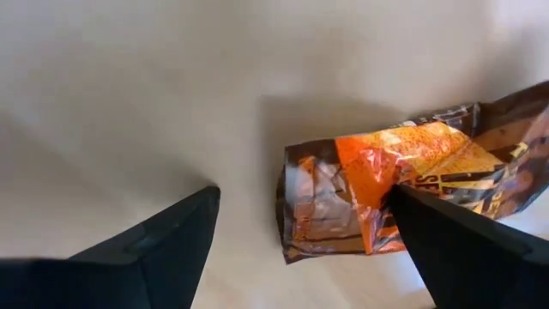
farther from lens, point (373, 38) or point (273, 190) ... Point (273, 190).
farther from lens, point (369, 286) or the red-orange spice packet at (387, 172) ... Point (369, 286).
sensor-to-point (385, 198) distance ... 0.102 m.
point (371, 99) distance from viewpoint ... 0.097 m.
point (461, 111) distance to camera ... 0.104 m.
point (117, 132) range from camera ... 0.089 m.
